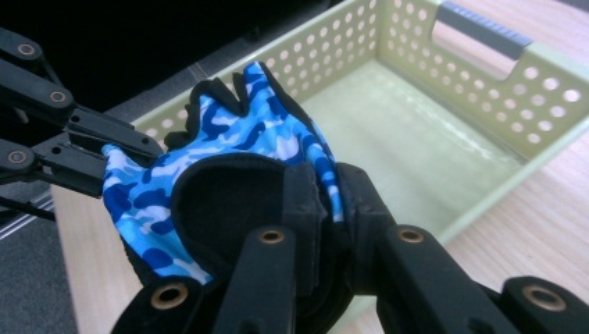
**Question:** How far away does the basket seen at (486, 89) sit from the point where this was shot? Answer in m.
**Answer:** 0.259 m

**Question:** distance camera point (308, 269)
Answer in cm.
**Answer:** 7.1 cm

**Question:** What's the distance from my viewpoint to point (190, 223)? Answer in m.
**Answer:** 0.090 m

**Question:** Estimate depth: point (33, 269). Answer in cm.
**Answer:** 104.3 cm

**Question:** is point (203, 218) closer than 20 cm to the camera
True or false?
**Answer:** True

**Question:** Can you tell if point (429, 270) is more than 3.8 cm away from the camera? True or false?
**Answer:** True

